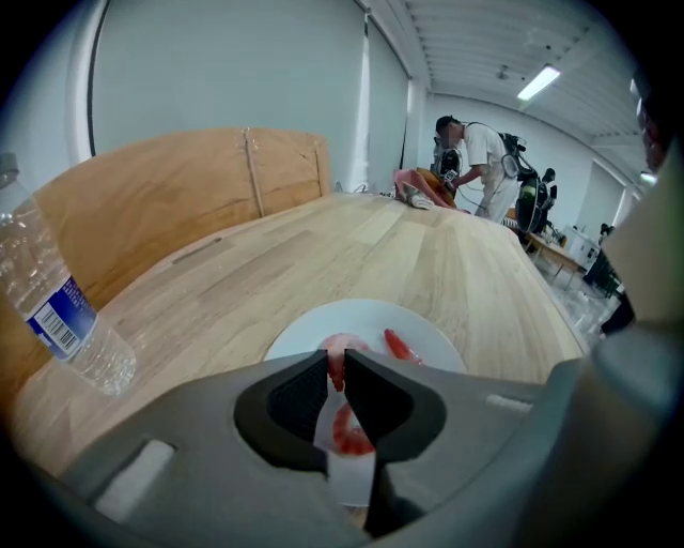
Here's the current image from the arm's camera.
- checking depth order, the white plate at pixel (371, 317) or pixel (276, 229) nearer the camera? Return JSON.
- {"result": "white plate at pixel (371, 317)"}
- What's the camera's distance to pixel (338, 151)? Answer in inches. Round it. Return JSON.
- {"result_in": 43}
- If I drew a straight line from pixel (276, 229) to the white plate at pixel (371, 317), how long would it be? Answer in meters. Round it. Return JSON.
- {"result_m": 0.31}
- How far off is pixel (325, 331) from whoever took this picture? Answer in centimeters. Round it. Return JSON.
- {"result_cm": 14}
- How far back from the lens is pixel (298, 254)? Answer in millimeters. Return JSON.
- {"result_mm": 259}
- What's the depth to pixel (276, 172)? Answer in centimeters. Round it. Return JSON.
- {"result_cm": 47}
